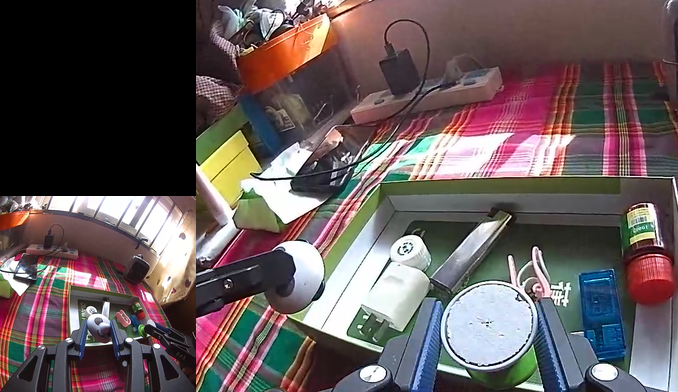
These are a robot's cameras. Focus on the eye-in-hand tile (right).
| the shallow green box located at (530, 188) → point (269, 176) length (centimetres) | 33.7 |
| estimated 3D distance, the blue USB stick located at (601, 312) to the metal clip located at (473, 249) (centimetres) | 10.2 |
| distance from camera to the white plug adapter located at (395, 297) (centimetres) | 21.4 |
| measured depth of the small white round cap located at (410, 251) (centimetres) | 24.6 |
